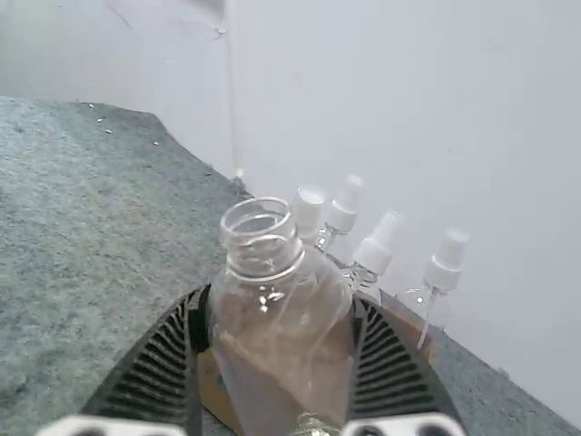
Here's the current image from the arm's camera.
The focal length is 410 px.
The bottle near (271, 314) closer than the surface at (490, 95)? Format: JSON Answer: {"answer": true}
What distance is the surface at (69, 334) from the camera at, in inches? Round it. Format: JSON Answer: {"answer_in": 12}
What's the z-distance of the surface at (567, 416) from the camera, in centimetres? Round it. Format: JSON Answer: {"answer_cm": 49}
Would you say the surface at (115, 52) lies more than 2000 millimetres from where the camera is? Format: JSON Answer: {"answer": false}
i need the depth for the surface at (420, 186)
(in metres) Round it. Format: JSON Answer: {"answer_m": 0.54}
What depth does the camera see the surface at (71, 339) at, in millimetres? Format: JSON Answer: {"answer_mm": 291}
